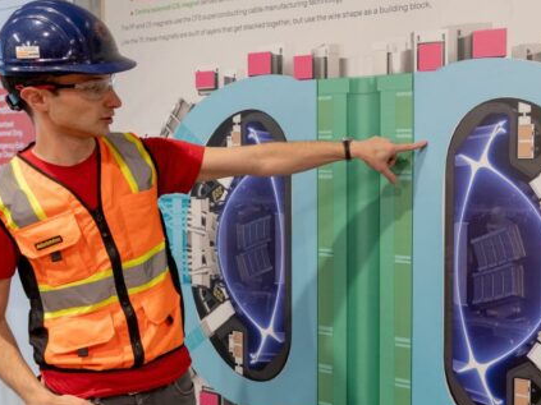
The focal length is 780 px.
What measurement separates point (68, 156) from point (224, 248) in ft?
1.94

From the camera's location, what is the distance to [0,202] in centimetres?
156

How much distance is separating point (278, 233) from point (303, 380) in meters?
0.37

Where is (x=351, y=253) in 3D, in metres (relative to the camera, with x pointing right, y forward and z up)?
(0.19, 1.82, -0.12)

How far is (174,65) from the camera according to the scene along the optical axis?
2207mm

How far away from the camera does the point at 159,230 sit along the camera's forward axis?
1.68 m

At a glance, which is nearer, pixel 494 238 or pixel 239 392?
pixel 494 238

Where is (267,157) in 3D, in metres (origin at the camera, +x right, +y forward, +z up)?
(-0.01, 1.72, 0.10)

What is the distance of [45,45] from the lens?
154 centimetres

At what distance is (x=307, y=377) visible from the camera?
1.92 m

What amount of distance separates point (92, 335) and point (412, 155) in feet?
2.54

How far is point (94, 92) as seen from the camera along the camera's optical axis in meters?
1.59

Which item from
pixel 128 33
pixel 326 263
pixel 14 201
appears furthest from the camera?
pixel 128 33

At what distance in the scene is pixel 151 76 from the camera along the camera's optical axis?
2273mm

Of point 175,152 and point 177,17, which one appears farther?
point 177,17

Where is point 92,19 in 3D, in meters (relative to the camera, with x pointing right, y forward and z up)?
(-0.36, 1.61, 0.37)

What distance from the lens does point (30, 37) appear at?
5.11ft

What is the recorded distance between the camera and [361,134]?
5.84ft

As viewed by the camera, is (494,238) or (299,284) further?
(299,284)

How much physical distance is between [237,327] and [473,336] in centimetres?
68

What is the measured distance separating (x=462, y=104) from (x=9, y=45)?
3.03 feet

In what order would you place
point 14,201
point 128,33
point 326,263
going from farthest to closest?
point 128,33 → point 326,263 → point 14,201

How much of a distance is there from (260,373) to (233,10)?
95 centimetres
